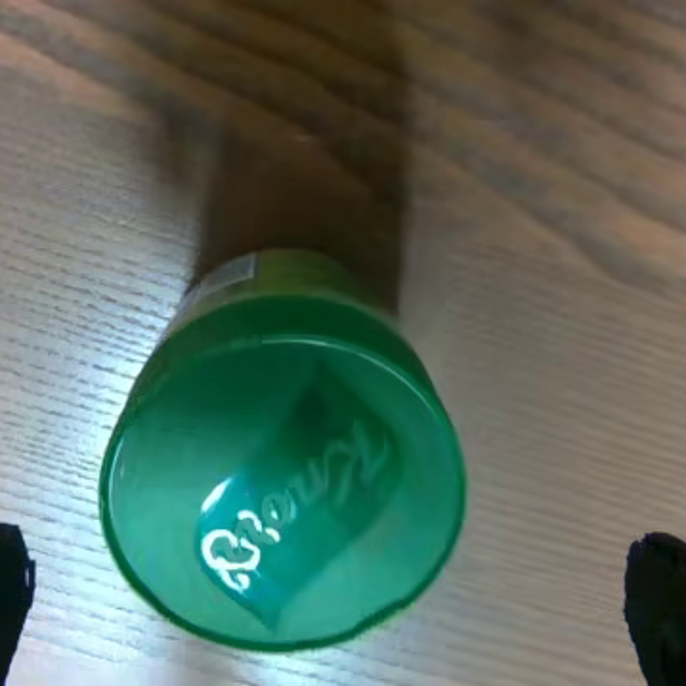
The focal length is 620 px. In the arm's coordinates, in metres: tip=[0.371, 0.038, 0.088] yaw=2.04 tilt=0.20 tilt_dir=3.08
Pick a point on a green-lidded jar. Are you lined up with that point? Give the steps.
Green-lidded jar: at (281, 493)
Going straight down, the gripper lands at: (312, 505)
Error right in the image: about -0.005 m
Error up in the image: about 0.003 m
Image right, in the arm's axes = (cos(yaw), sin(yaw)) = (cos(2.04), sin(2.04)) = (-0.452, 0.892)
Image up, in the arm's axes = (-sin(yaw), cos(yaw)) = (-0.892, -0.452)
Move = error right * image right + error up * image up = -0.005 * (-0.452, 0.892) + 0.003 * (-0.892, -0.452) = (0.000, -0.006) m
Goal = tip + move = (0.371, 0.038) + (0.000, -0.006) = (0.371, 0.032) m
Distance to move = sqrt(0.000^2 + (-0.006)^2) = 0.006 m
Lined up (within 0.02 m)? 0.006 < 0.02, so yes
